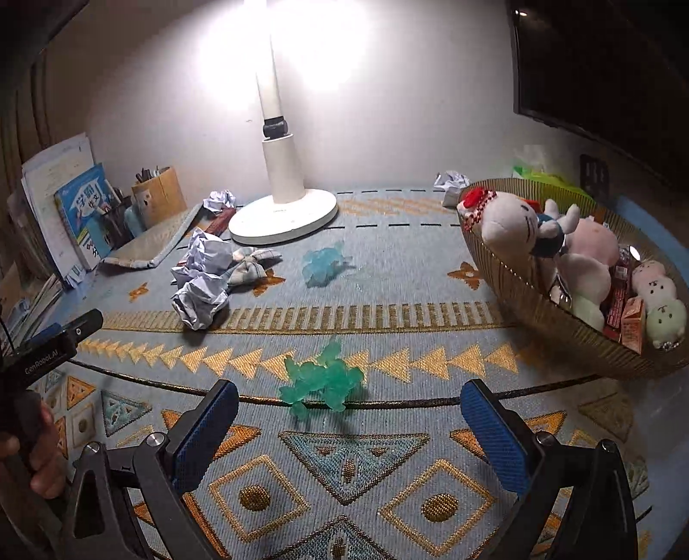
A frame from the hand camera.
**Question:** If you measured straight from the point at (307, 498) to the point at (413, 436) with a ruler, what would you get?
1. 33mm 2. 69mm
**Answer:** 2. 69mm

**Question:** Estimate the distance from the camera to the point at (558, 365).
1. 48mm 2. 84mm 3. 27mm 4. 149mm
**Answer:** 4. 149mm

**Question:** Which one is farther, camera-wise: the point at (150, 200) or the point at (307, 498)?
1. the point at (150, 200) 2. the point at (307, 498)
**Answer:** 1. the point at (150, 200)

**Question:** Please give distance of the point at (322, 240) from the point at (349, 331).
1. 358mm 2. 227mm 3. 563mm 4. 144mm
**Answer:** 4. 144mm

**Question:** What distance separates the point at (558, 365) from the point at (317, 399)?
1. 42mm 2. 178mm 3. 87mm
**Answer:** 2. 178mm

